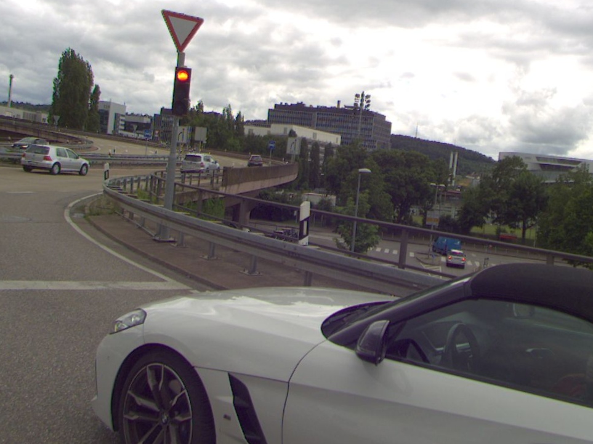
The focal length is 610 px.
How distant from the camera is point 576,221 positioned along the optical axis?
5008 cm

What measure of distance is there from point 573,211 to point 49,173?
139 feet

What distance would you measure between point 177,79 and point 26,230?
156 inches

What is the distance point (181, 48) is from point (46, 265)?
5216 mm

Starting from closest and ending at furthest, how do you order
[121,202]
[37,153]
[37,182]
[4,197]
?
[121,202] < [4,197] < [37,182] < [37,153]

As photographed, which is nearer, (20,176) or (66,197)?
(66,197)

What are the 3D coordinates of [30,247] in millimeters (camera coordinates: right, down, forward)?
(-4229, 379, 10096)

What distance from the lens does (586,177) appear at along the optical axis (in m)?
57.5

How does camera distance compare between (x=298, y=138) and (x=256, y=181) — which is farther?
(x=298, y=138)

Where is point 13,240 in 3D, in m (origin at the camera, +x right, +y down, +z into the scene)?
(-4.68, 0.28, 10.52)

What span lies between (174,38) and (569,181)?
56704mm

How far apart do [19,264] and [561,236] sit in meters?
50.0

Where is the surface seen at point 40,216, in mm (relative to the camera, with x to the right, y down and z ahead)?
(-6061, -155, 15045)

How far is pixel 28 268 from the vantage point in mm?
8318

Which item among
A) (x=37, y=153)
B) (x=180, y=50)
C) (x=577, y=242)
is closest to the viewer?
(x=180, y=50)

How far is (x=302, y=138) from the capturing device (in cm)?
7282

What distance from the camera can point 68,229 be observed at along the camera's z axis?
13016 millimetres

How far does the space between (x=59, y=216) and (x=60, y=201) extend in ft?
14.8

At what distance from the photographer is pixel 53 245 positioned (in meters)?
10.6

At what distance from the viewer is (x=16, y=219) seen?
45.4ft

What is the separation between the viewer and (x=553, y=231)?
195 feet

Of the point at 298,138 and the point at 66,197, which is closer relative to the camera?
the point at 66,197

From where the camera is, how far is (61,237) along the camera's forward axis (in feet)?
38.5
